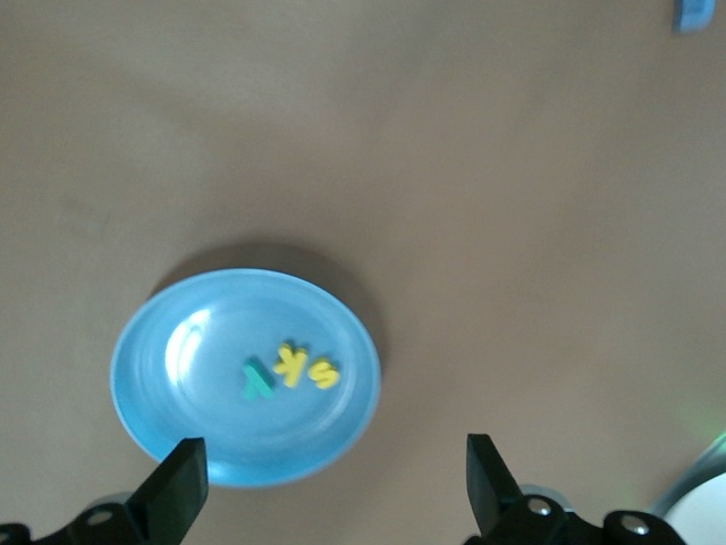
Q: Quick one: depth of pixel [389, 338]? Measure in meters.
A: 0.37
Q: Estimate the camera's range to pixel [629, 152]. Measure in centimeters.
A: 34
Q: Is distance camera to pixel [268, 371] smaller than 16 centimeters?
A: No
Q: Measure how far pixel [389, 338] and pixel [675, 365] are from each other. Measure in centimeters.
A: 29
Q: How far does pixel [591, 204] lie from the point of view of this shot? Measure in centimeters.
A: 35
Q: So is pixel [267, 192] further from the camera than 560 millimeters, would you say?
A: No
